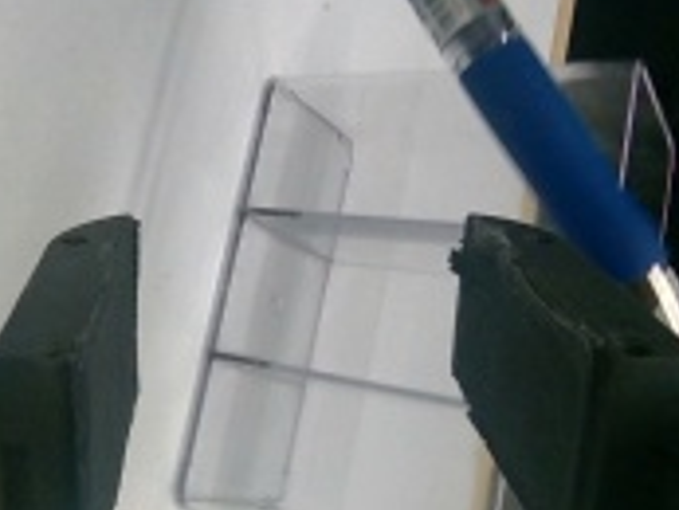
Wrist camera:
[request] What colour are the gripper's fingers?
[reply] Very dark grey, nearly black
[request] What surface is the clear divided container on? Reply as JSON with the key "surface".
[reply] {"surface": "smooth whitish surface"}
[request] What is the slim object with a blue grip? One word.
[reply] Pen
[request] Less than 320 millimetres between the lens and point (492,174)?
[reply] yes
